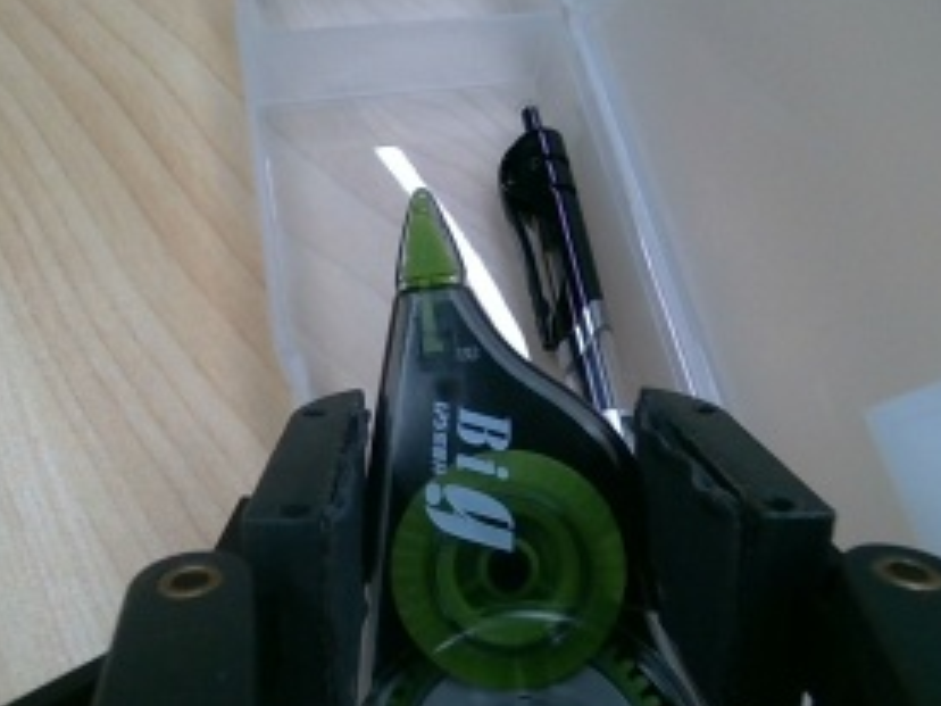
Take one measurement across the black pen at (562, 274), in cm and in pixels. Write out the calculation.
Real size: about 1.3 cm
Edge pixels: (530, 283), (593, 267)
Apparent size = sqrt((593 - 530)^2 + (283 - 267)^2) = 65 px
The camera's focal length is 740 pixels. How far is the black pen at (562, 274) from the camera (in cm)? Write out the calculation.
Distance from the camera = focal length * real size / apparent size = 740 * 1.3 / 65 = 14.8 cm
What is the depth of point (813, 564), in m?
0.069
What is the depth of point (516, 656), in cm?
8.3
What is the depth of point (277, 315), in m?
0.152
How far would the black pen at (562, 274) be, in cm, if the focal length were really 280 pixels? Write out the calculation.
Distance from the camera = focal length * real size / apparent size = 280 * 1.3 / 65 = 5.6 cm
